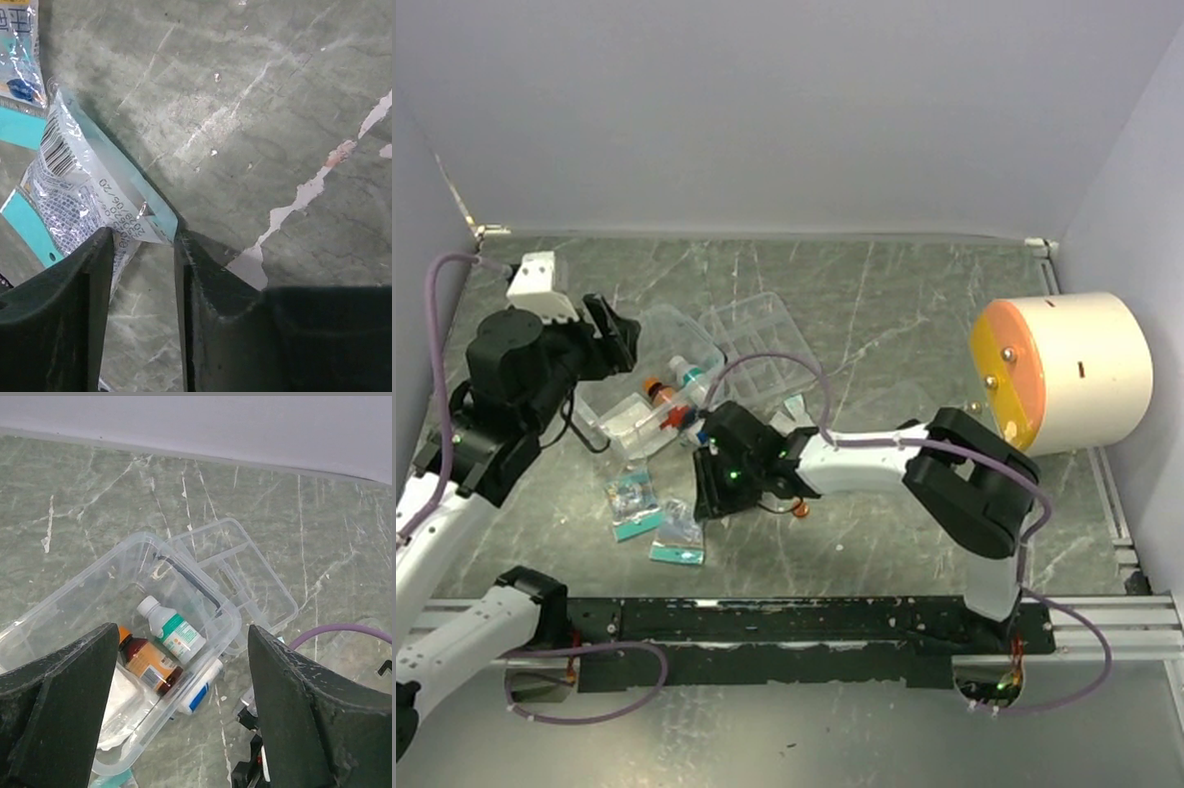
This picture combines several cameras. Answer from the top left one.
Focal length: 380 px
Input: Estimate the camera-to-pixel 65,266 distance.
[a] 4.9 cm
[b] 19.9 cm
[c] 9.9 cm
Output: c
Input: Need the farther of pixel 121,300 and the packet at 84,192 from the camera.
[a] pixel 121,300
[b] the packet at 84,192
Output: a
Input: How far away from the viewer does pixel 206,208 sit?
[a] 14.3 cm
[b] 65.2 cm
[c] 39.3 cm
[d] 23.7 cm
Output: a
